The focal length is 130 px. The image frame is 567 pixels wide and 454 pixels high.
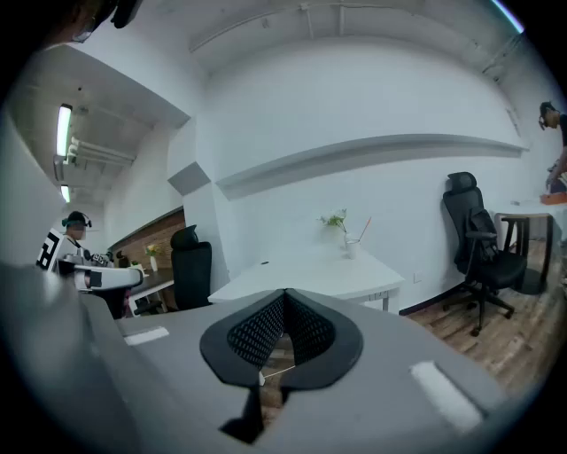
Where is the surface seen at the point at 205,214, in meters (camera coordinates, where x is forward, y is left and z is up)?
(1.000, 0.652, 0.090)

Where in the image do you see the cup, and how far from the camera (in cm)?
(352, 245), 66.0 cm

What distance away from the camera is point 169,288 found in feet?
4.702

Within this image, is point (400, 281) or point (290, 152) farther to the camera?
point (290, 152)

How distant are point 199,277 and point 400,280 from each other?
3.561ft

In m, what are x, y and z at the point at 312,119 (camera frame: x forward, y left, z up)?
(0.790, -0.194, 0.746)

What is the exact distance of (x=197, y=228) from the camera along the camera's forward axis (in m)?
1.027

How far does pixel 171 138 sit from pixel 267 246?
139.5cm

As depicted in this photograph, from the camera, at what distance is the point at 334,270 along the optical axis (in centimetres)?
60.7

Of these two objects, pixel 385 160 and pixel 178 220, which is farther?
pixel 178 220

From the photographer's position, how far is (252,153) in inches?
35.44

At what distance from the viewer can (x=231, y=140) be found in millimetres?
935

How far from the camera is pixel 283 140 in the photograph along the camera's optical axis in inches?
33.20

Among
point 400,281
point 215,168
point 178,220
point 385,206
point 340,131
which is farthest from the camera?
point 178,220

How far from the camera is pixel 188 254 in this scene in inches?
34.48

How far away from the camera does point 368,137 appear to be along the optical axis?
0.720 metres

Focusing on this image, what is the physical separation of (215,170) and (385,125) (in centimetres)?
133.7

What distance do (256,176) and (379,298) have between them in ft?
3.686
